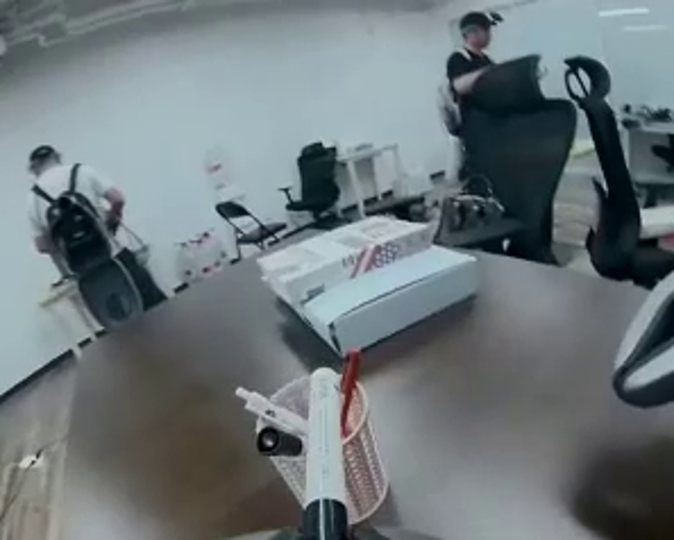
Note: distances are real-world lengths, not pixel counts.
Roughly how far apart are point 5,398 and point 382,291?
14.190 ft

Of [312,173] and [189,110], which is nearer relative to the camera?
[189,110]

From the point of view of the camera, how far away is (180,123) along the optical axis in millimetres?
3384

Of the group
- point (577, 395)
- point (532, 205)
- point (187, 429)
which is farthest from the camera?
point (532, 205)

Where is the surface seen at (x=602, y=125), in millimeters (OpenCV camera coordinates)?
(926, -562, 1069)

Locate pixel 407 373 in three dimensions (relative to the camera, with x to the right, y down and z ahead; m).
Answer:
(0.085, 0.120, 0.388)

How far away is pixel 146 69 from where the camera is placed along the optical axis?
3.127m

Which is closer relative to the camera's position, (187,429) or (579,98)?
(187,429)

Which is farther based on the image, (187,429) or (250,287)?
(250,287)

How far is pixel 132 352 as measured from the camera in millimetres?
676

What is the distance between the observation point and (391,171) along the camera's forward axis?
4.558 meters

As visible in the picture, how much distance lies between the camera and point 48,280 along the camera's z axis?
110.21 inches

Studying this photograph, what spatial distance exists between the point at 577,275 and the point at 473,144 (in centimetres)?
93.7

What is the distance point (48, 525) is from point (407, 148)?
208.31 inches

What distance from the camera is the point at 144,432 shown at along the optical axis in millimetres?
404

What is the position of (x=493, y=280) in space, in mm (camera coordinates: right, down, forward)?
(257, 9, 547)

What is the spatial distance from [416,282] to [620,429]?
0.988 ft

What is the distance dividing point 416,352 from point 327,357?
0.401ft

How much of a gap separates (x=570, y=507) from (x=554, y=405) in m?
0.112

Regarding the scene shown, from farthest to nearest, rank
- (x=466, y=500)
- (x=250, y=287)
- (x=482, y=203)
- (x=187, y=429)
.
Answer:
(x=482, y=203) > (x=250, y=287) > (x=187, y=429) > (x=466, y=500)

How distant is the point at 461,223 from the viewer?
47.71 inches

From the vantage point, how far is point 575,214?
3088 mm

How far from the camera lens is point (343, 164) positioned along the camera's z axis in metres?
4.204
